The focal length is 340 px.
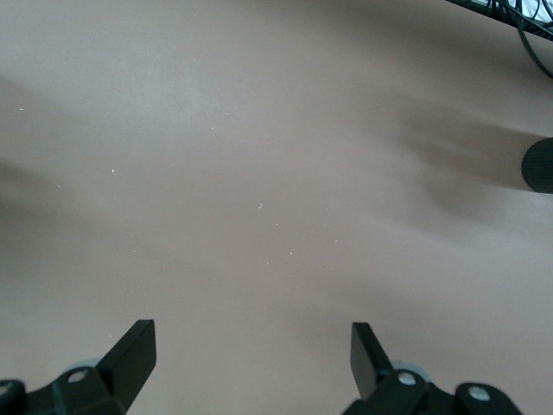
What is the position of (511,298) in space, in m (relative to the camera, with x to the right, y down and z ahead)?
(0.423, 0.163, 0.601)

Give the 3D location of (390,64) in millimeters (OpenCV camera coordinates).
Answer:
(190, -244, 563)

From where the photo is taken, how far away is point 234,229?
59.4 cm

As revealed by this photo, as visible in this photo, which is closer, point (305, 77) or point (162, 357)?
point (305, 77)

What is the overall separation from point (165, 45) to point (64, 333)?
0.554m

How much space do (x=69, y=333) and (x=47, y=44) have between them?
1.694 feet

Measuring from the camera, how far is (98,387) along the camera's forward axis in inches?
4.09

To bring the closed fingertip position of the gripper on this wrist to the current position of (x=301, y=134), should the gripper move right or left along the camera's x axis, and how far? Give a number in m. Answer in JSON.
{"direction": "right", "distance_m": 0.049}

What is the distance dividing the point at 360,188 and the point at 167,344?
45.5cm

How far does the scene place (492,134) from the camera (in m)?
0.572

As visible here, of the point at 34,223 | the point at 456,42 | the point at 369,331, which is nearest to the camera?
the point at 369,331

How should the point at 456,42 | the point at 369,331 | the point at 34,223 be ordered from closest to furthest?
the point at 369,331 → the point at 456,42 → the point at 34,223

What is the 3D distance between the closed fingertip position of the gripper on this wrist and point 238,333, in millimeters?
485

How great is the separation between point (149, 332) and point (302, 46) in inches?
21.24

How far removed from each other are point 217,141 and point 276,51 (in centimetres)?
18.1

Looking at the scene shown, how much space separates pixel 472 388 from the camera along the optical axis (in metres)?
0.098

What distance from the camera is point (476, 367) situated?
61.5cm

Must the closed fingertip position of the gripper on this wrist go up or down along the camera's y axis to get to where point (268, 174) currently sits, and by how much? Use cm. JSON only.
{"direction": "up", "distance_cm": 12.0}

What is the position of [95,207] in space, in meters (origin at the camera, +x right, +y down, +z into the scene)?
(-0.327, -0.003, 0.594)

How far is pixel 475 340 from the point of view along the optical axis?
60.9cm

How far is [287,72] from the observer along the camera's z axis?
1.857 feet

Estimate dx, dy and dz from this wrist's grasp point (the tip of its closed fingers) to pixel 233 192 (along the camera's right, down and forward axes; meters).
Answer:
(-0.068, -0.089, 0.424)

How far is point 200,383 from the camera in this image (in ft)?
2.051

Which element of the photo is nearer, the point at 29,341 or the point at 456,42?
the point at 456,42

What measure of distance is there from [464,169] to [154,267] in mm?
577

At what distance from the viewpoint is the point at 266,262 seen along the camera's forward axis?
0.600m
